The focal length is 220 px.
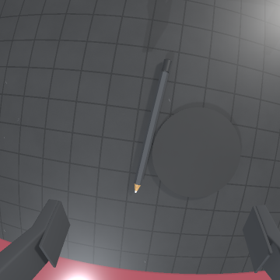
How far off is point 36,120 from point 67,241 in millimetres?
137

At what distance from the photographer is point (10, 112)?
21.1cm

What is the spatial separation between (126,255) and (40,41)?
0.250 meters

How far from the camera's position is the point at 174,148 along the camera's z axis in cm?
20.5

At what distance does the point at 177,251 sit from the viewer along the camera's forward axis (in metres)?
0.221

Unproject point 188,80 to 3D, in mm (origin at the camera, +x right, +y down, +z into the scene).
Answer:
(46, -57, 203)

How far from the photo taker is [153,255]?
0.729 feet

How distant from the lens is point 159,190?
214 mm

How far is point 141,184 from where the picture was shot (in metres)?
0.214

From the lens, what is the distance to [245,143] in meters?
0.207

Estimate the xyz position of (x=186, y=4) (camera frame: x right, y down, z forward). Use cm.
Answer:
(4.5, -14.0, 19.4)

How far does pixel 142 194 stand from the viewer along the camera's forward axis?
215 millimetres

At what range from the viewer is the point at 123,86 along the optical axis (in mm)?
205

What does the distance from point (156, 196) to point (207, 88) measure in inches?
4.65

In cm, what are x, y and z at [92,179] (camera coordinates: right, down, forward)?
(-4.8, 3.9, 21.5)
